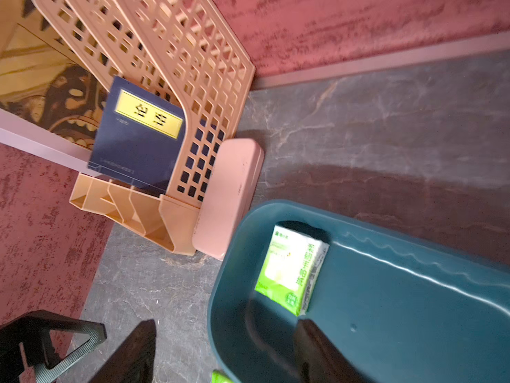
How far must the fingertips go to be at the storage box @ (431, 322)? The fingertips are 198 mm from the storage box @ (431, 322).
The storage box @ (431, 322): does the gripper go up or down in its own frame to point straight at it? To aim directly at the storage box @ (431, 322), the end effector must shift, in its own frame, down.
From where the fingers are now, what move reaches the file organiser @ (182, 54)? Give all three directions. 55 mm left, 114 mm up and 291 mm forward in the hand's frame.
